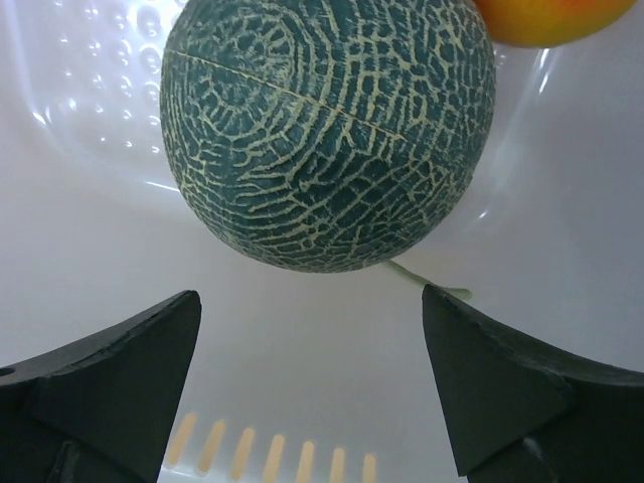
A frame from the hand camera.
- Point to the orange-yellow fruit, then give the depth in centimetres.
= (543, 15), 13.8 centimeters
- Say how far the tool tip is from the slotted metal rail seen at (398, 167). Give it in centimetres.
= Not in this picture.
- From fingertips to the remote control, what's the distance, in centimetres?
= Remote control not found.
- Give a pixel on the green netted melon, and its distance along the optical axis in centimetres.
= (327, 131), 10.2 centimeters
